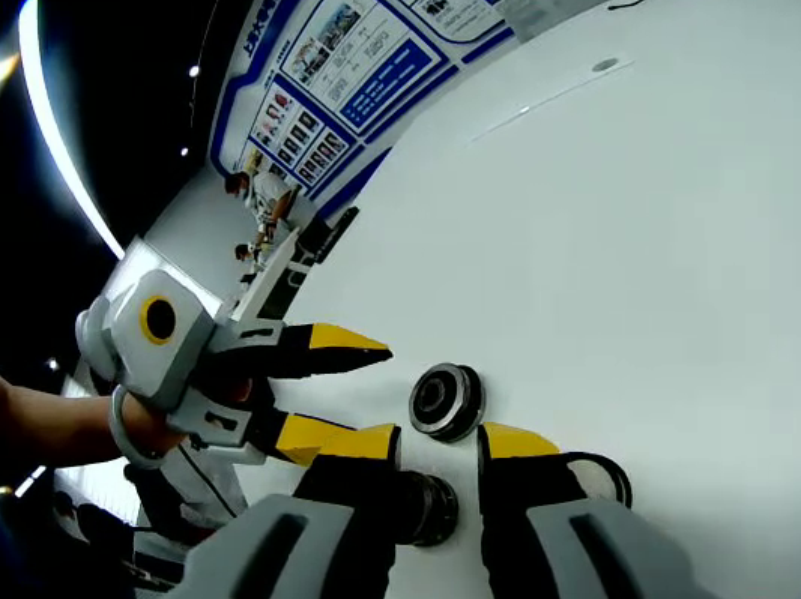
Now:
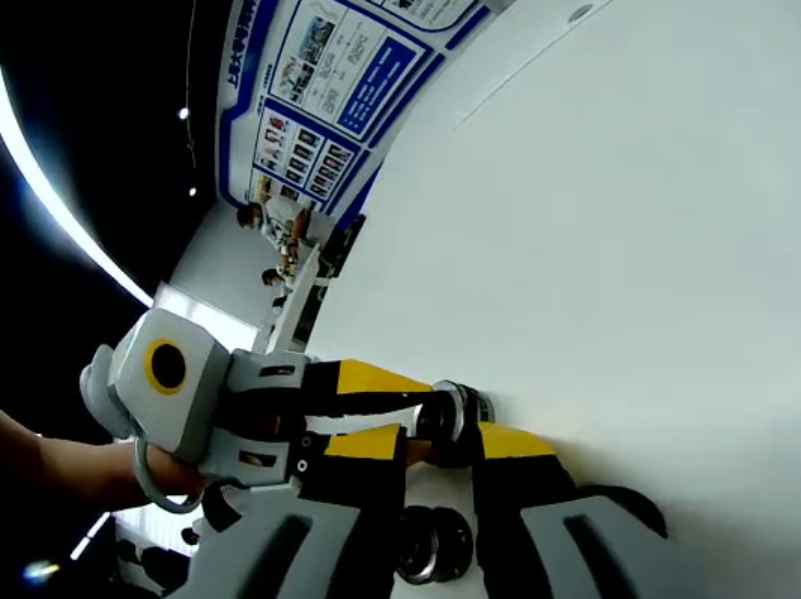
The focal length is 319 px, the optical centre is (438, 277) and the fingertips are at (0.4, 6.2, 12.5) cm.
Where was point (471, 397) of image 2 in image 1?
[468, 377]
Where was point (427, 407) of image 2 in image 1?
[427, 384]
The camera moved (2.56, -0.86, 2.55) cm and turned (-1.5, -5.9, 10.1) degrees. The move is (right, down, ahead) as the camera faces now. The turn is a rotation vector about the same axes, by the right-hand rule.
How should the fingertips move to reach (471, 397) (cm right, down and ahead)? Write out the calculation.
Same point in image 1: (468, 377)
Lens distortion: small
With the camera's turn undone = (468, 377) rotated by (1.5, 5.9, -10.1) degrees = (518, 360)
Parallax in x = 518 − 471 = 47 px
Pixels from centre = 518 − 438 = 80 px
Depth = (focal length × move right − pixels from centre × move ahead) ÷ parallax = (319 × 2.56 − 80 × 2.55) ÷ 47 = (816.64 − 204) ÷ 47 = 612.64 ÷ 47 = 13.0 cm
Right of the camera ≈ 1.4 cm
Down from the camera ≈ 5.2 cm
Offset = (right, down, depth) − fingertips = (1.4, 5.2, 13.0) − (0.4, 6.2, 12.5) = (1.0, -1.0, 0.5) cm
Between the fingers? maybe
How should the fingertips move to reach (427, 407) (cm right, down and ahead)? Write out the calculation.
Same point in image 1: (427, 384)
Lens distortion: small
With the camera's turn undone = (427, 384) rotated by (1.5, 5.9, -10.1) degrees = (478, 373)
Parallax in x = 478 − 427 = 51 px
Pixels from centre = 478 − 438 = 40 px
Depth = (focal length × move right − pixels from centre × move ahead) ÷ parallax = (319 × 2.56 − 40 × 2.55) ÷ 51 = (816.64 − 102) ÷ 51 = 714.64 ÷ 51 = 14.0 cm
Right of the camera ≈ -0.5 cm
Down from the camera ≈ 6.1 cm
Offset = (right, down, depth) − fingertips = (-0.5, 6.1, 14.0) − (0.4, 6.2, 12.5) = (-0.9, -0.1, 1.5) cm
Between the fingers? maybe
